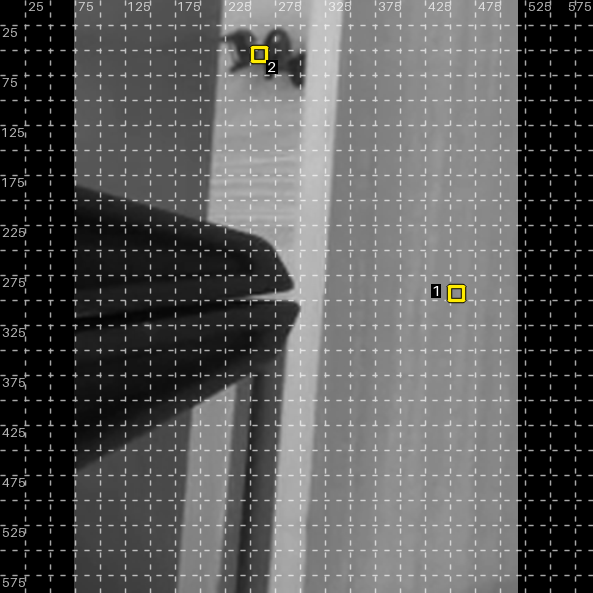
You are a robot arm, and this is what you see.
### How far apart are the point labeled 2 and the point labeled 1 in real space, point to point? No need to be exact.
20 cm

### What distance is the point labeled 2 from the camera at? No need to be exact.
57 cm

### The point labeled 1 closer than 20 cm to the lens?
No

